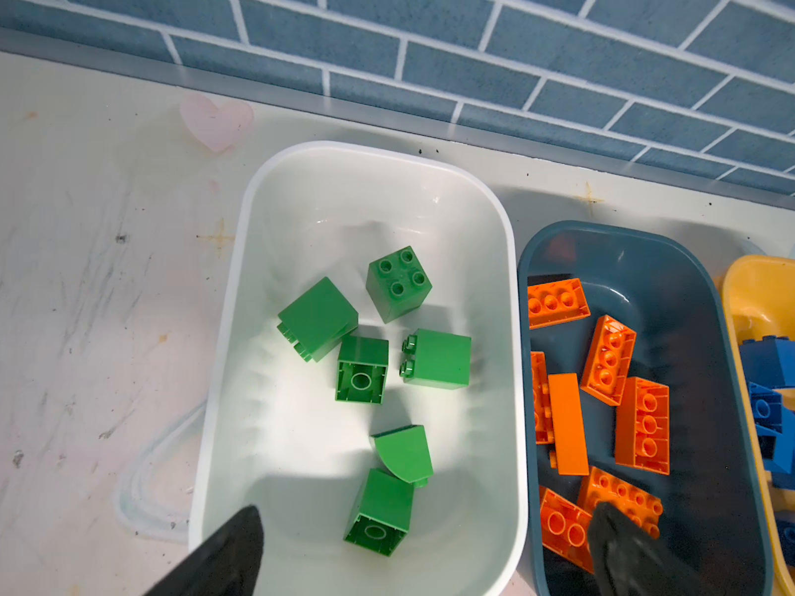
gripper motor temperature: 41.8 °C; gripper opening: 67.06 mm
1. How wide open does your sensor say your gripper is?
67.06 mm
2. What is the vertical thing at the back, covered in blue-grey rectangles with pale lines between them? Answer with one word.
Wall
3. Would the white plastic tub seen at x=321, y=216 remain out ahead of the end effector after it moves 9.6 centimetres forward? Answer in JSON.
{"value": true}
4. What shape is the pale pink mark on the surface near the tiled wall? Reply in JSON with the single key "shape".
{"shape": "heart"}
5. Homework: in the wrist camera image, how far above or below the gripper axis is the white plastic tub seen at x=321, y=216? Use cm. No need to be exact. Answer in JSON. Use signs: + is up.
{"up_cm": 4}
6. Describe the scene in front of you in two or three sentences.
You are looking down at a scuffed, whitish surface with containers of toy building bricks, sorted by colour. A white container holds green bricks, a dark blue one holds orange bricks, and a yellow one at the right edge holds blue bricks. Behind them is a blue-grey brick-patterned backdrop, and your dark gripper fingers show at the bottom.
7. Compute the lateral displacement of the white plastic tub seen at x=321, y=216 from the center of the fingertips. Use cm. No need to be exact. Answer in JSON. Use signs: + is right.
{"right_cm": -7}
